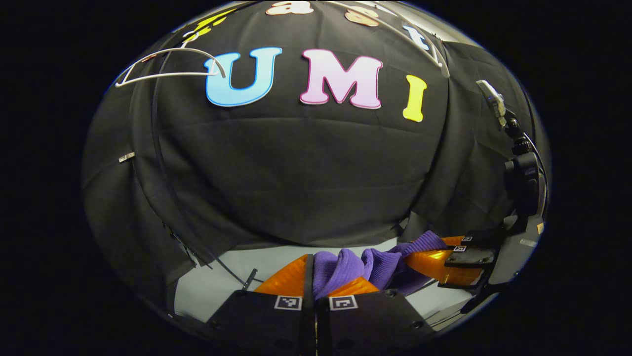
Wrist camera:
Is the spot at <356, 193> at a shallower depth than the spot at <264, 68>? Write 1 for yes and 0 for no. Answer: 0
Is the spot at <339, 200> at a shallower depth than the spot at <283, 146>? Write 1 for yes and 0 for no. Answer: 0
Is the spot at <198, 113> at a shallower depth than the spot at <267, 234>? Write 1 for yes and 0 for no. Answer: 1
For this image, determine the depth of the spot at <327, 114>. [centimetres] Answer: The depth of the spot at <327, 114> is 51.9 cm.
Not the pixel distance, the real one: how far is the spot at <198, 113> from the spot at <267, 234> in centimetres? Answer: The spot at <267, 234> lies at a distance from the spot at <198, 113> of about 76.6 cm.
